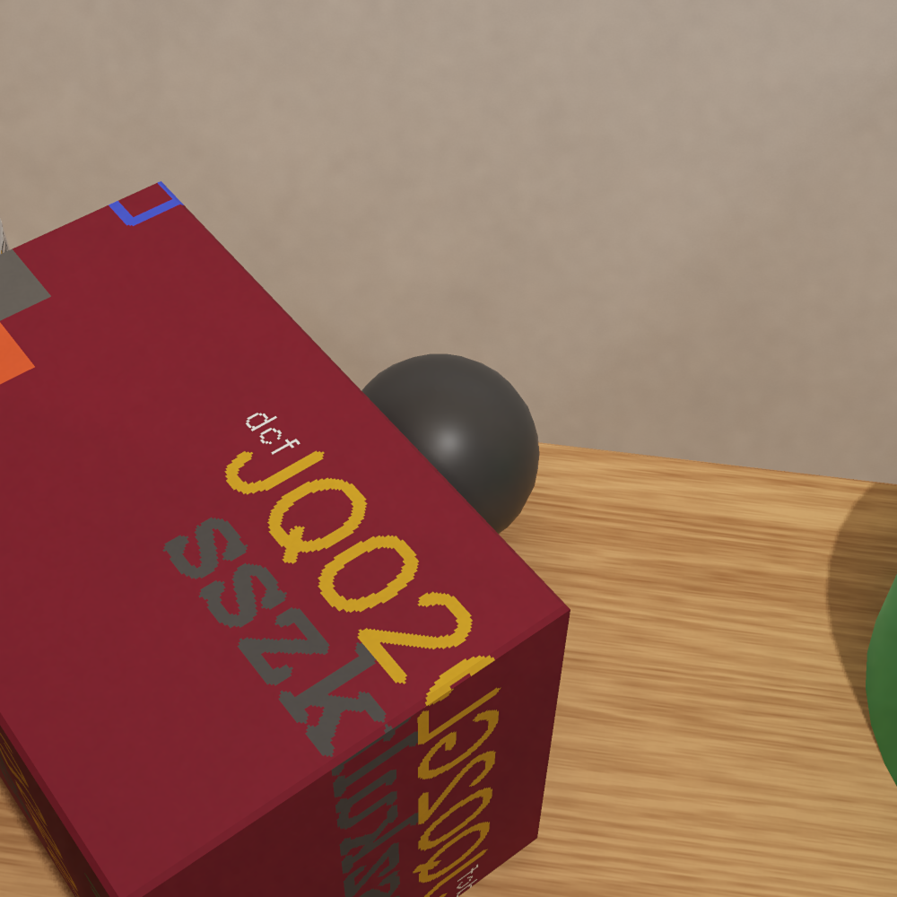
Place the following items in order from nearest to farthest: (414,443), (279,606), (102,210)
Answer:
(279,606)
(102,210)
(414,443)

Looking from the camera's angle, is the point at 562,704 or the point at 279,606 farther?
the point at 562,704

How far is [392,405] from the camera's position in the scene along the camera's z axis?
276 mm

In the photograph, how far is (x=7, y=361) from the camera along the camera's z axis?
229 mm

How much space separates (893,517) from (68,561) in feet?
0.588

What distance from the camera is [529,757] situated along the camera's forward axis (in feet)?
0.759

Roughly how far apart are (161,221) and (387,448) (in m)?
0.063

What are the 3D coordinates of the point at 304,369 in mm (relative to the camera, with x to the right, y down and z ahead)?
(-22, -12, 229)

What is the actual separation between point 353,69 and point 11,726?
53.0cm

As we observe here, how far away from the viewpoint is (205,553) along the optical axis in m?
0.207

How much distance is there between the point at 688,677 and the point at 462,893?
62 mm

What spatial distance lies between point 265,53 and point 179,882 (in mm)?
551

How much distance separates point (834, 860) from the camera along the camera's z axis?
0.855 feet

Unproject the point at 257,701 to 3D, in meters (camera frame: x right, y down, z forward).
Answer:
(-0.025, 0.033, 0.192)

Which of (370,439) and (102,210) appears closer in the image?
(370,439)

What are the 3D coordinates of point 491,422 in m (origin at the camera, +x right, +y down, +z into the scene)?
(0.008, -0.005, 0.276)

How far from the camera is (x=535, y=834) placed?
0.851ft

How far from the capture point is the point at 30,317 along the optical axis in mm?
235

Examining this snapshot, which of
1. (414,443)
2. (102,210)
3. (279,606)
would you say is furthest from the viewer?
(414,443)

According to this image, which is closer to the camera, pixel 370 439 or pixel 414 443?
pixel 370 439

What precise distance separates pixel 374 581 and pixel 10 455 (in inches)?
2.32

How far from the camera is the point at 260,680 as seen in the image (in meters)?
0.194

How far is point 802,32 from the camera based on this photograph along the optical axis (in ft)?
2.059
